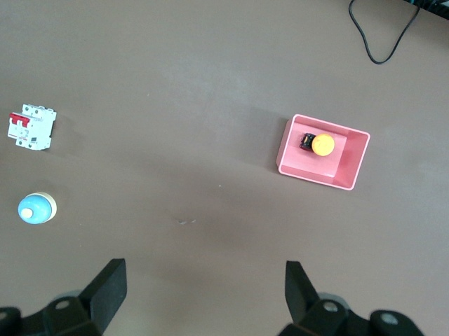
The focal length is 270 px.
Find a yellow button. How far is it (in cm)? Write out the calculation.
Pixel: (323, 143)
Endpoints: (311, 144), (334, 144)
Apparent span = 334 − 311 = 23 px
True span ≈ 3.8 cm
Distance = focal length × true span ÷ apparent span = 270 × 3.8 ÷ 23 = 44.6 cm
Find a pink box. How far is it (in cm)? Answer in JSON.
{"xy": [335, 169], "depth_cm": 56.0}
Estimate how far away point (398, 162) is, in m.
0.56
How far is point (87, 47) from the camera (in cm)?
51.4
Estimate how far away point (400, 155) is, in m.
0.56
